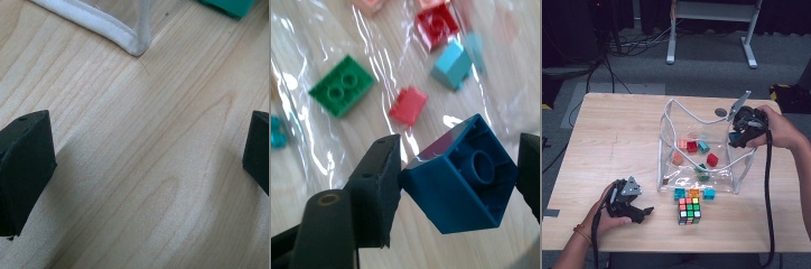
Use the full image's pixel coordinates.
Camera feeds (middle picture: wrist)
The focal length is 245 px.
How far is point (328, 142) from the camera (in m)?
0.226
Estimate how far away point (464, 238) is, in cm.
25.0
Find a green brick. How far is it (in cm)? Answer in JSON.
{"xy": [342, 85], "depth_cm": 20.9}
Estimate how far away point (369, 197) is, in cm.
6.8
